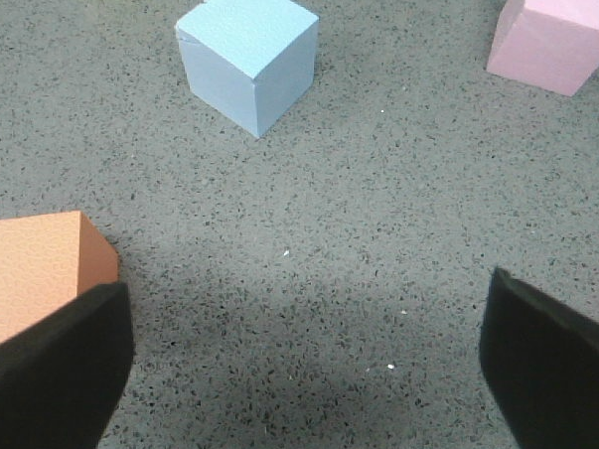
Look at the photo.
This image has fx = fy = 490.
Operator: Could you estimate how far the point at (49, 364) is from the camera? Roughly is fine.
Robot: 7 cm, roughly.
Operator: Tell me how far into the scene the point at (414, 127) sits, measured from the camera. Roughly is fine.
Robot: 32 cm or so.
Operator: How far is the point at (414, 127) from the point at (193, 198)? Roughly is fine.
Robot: I'd say 15 cm.
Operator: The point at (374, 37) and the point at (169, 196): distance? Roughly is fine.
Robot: The distance is about 19 cm.
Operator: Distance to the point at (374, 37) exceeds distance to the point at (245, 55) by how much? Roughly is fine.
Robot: I'd say 9 cm.
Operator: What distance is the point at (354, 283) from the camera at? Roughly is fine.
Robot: 28 cm, roughly.
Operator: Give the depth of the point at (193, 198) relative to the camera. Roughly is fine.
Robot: That's 30 cm.
